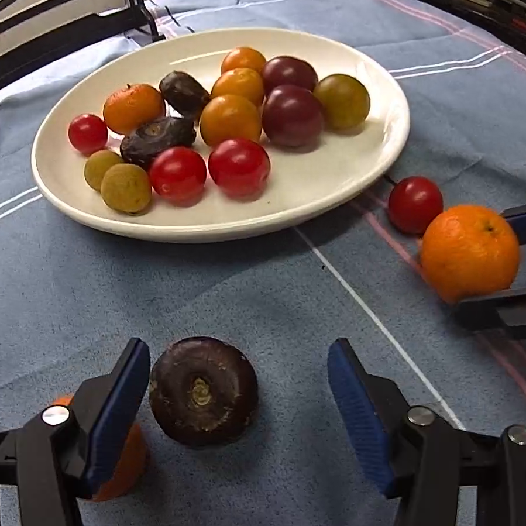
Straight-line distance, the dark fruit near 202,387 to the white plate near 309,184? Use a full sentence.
The white plate near 309,184 lies at a distance from the dark fruit near 202,387 of about 125 millimeters.
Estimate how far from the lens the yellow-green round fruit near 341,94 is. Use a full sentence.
The camera's distance to the yellow-green round fruit near 341,94 comes out to 197 millimeters.
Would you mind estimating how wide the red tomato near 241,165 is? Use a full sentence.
A gripper closing on the red tomato near 241,165 needs an opening of about 32 millimeters.
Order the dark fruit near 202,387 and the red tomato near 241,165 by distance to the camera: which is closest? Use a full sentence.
Of the dark fruit near 202,387 and the red tomato near 241,165, the shallower in depth is the dark fruit.
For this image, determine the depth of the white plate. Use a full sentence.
The white plate has a depth from the camera of 194 millimeters.
